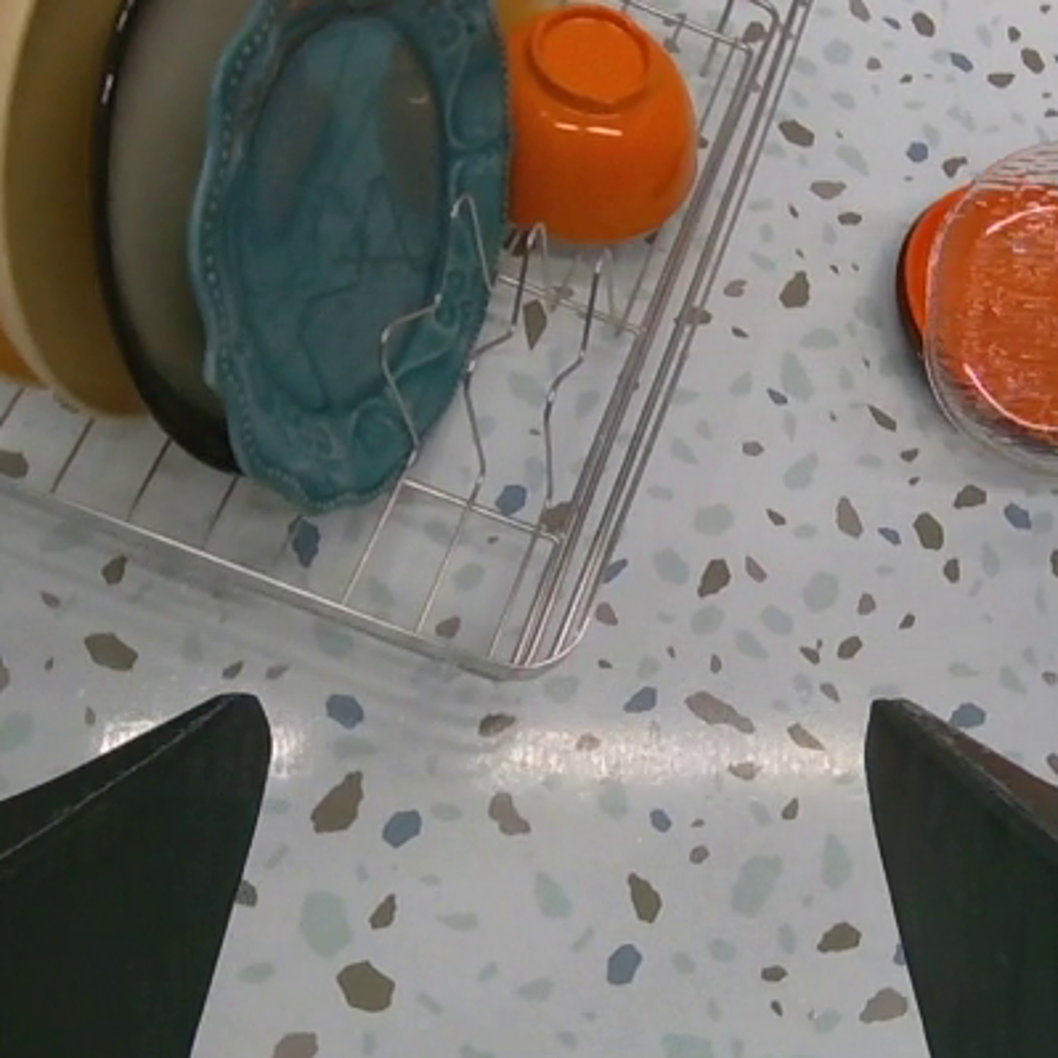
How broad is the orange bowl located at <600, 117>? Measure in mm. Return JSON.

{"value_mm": 83}

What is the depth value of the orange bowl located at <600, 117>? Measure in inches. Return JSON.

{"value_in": 17.2}

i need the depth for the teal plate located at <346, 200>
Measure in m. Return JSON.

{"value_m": 0.350}

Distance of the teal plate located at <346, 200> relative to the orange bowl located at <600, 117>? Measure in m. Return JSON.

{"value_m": 0.137}

